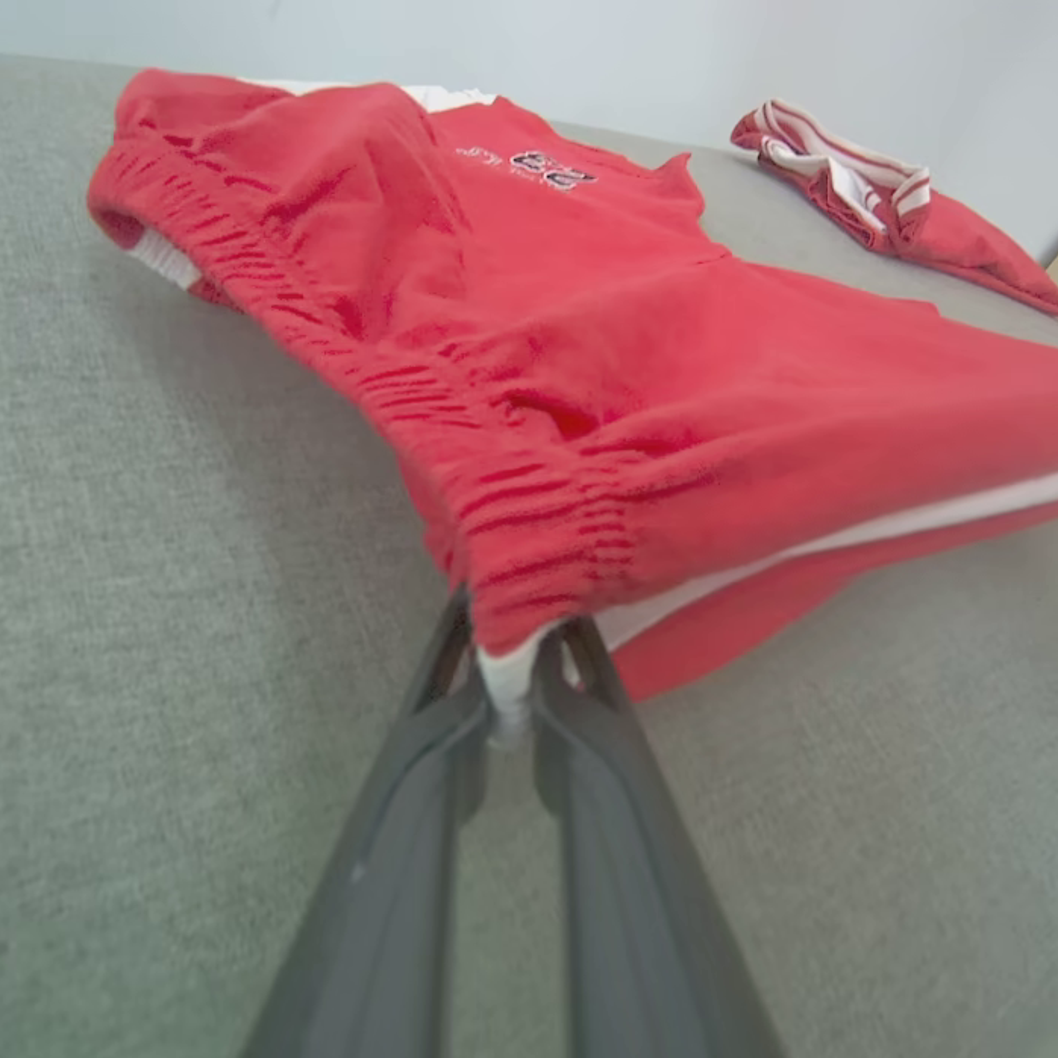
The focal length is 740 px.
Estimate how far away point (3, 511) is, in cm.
14.6
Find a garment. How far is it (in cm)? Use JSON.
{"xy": [908, 222], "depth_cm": 41.6}
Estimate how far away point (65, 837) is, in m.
0.120
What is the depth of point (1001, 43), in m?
0.785
